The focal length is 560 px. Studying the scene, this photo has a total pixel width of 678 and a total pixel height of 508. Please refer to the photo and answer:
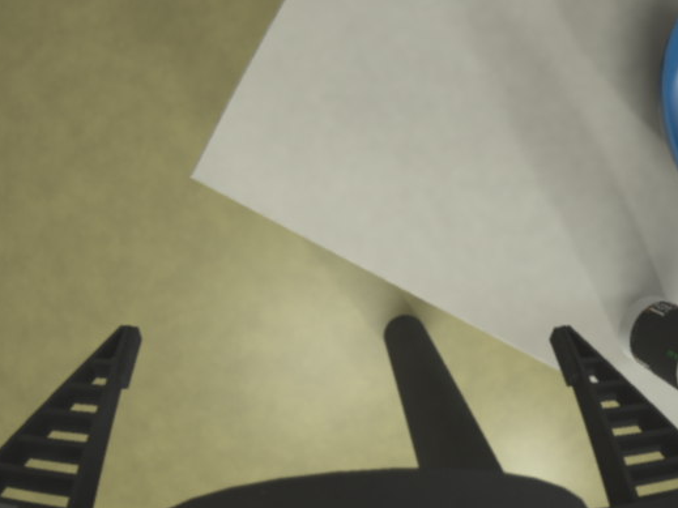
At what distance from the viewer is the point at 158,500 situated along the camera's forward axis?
122.4 centimetres

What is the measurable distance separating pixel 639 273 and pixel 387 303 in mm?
849

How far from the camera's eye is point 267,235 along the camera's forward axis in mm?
1133

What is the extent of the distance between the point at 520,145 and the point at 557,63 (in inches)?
2.15

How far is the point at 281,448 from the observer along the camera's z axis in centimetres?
120.2

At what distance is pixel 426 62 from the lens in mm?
296

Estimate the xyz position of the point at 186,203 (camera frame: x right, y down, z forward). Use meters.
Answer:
(-0.313, -0.104, 1.122)

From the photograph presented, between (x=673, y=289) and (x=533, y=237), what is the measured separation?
0.351ft

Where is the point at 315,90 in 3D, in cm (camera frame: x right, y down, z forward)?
(-1.3, -8.9, 29.8)

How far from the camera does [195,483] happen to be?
3.991 feet

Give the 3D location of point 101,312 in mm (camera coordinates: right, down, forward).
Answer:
(-520, 132, 1155)

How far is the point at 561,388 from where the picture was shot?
118.6cm

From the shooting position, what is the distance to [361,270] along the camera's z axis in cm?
114.4

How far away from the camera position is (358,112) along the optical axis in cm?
30.0

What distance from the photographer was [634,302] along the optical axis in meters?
0.317
